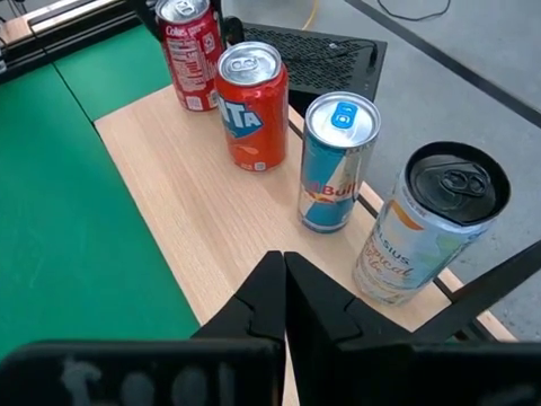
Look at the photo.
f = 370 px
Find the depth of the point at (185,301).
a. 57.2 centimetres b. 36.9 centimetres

b

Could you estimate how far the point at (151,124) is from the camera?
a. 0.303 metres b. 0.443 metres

b

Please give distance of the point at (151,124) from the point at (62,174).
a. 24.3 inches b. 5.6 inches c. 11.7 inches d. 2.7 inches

b

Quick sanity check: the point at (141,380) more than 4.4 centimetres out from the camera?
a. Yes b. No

b

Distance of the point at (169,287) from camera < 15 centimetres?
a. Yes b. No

b

